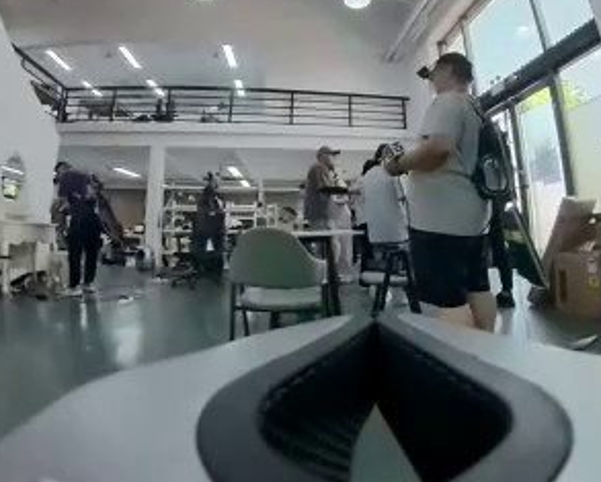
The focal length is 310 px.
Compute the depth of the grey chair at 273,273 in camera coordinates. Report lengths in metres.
Approximately 1.503 m.
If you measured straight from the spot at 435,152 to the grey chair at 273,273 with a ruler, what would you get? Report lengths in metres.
Approximately 0.925 m.
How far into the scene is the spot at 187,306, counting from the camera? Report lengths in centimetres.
Approximately 331.0 cm.
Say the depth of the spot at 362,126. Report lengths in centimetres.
Approximately 656.5 cm.
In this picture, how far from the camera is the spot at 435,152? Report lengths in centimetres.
Approximately 119.6 cm.
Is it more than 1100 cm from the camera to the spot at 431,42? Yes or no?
No.
